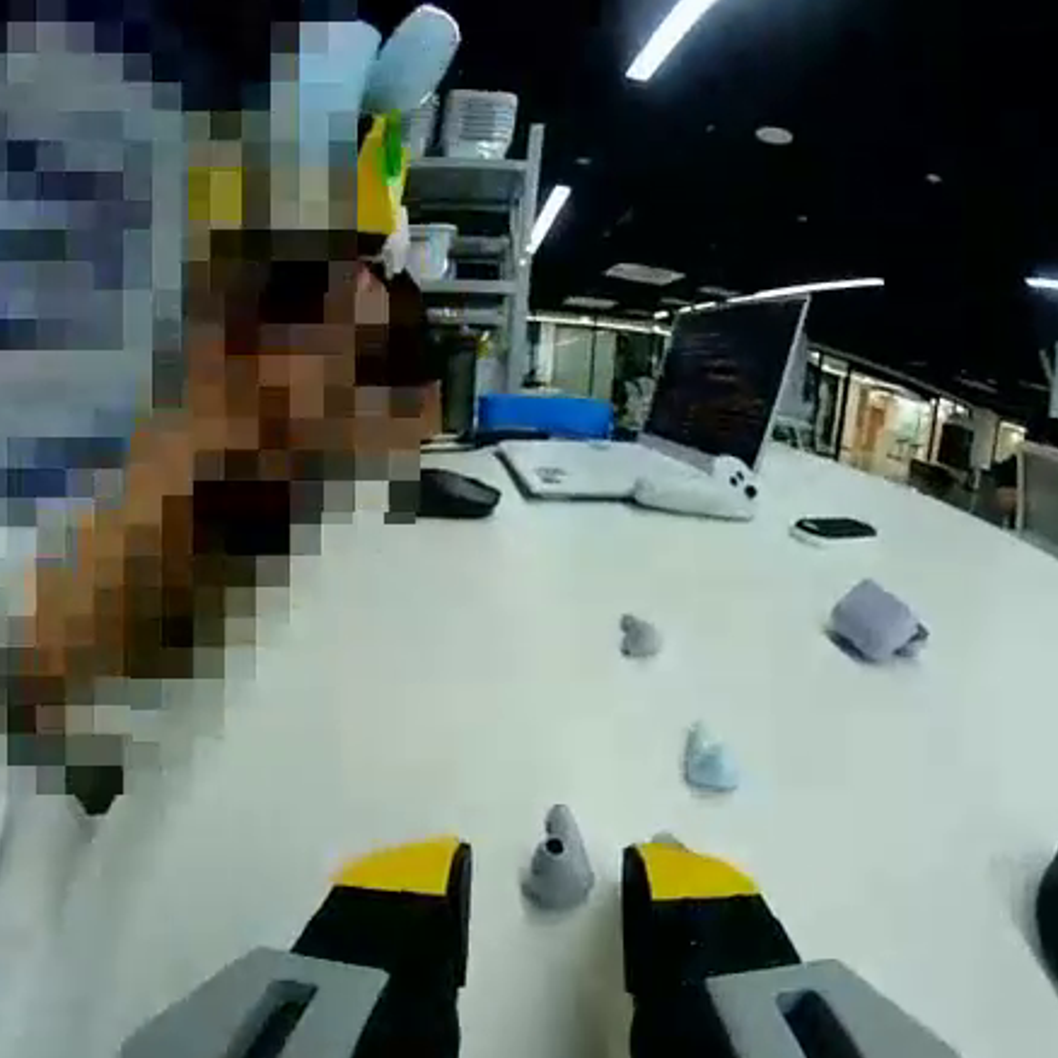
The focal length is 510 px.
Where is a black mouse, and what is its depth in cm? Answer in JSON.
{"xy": [448, 493], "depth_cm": 40.8}
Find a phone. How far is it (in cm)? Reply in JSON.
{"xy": [812, 525], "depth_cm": 43.8}
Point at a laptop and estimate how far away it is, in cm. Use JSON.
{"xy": [733, 356], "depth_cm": 57.2}
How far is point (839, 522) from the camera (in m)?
0.461
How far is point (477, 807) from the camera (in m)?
0.147
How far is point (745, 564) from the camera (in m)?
0.364
